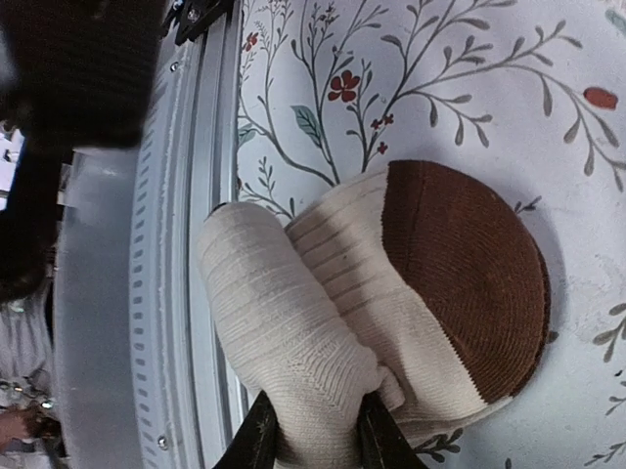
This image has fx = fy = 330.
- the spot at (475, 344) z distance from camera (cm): 7.7
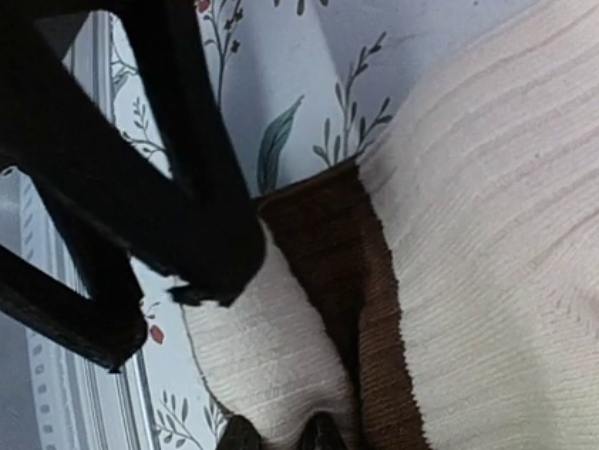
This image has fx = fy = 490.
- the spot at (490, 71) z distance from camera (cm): 8.3
